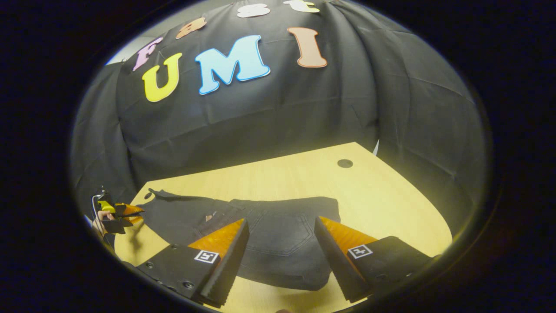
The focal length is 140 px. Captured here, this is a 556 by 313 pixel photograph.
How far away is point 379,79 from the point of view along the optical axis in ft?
1.48

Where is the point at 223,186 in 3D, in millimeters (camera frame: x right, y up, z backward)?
(-185, -101, -435)

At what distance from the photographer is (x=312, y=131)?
644 millimetres

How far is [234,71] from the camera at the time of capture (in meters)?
0.46

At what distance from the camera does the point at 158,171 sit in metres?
0.64

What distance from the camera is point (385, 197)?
26.5 cm

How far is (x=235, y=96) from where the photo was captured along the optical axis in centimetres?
51.8

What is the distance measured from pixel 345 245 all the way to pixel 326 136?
65.8 centimetres

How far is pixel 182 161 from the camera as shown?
0.63m

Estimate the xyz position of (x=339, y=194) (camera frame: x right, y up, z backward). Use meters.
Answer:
(0.156, -0.099, -0.317)

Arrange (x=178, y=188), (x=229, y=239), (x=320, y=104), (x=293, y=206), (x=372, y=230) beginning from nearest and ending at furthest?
(x=229, y=239) → (x=372, y=230) → (x=293, y=206) → (x=178, y=188) → (x=320, y=104)

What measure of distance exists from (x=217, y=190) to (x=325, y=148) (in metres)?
0.46

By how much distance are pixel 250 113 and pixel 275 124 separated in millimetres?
123

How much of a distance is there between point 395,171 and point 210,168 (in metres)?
0.80

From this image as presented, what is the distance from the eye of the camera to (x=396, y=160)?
0.52 meters

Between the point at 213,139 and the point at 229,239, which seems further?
the point at 213,139

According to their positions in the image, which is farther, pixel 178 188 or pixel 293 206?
pixel 178 188
